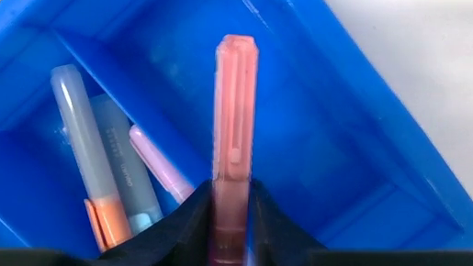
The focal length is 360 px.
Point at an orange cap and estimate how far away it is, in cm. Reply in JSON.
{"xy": [112, 221], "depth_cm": 20.2}
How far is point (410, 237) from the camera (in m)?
0.168
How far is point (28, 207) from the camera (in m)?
0.190
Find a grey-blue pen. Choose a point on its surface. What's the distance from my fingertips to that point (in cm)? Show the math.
Where the fingertips would meet: at (231, 187), depth ≈ 14.9 cm
Grey-blue pen: at (123, 171), depth ≈ 20.8 cm
Ahead = object depth − fingertip depth = 20.8 − 14.9 = 5.9 cm
Right of the fingertips ≈ -6.5 cm
Down from the fingertips ≈ -0.1 cm
Distance = √(ahead² + right² + down²) = √(5.9² + (-6.5)² + (-0.1)²) = 8.8 cm
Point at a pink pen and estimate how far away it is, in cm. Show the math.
Position in the image: (235, 126)
Edges: (213, 160), (250, 162)
Size in pixels = √((250 − 213)² + (162 − 160)²) = 37 px
Real size ≈ 1.2 cm
Depth = focal length × real size ÷ size in pixels = 360 × 1.2 ÷ 37 = 11.7 cm
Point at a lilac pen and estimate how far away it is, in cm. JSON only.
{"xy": [159, 166], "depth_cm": 20.2}
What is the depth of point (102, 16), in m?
0.177
